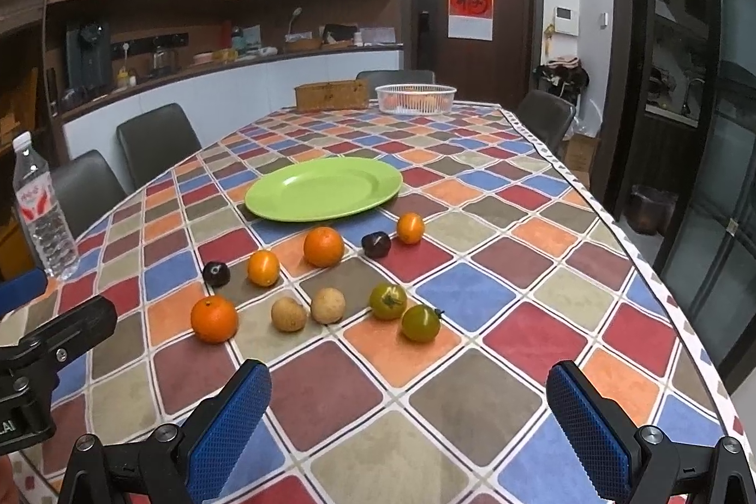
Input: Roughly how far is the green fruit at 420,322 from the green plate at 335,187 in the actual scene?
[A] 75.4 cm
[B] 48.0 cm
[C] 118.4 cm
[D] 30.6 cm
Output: [D] 30.6 cm
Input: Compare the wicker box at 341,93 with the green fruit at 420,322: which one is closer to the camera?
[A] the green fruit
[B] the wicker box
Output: [A] the green fruit
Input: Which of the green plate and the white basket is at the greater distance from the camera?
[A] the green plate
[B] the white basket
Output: [B] the white basket
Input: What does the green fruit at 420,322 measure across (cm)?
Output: 2.9 cm.
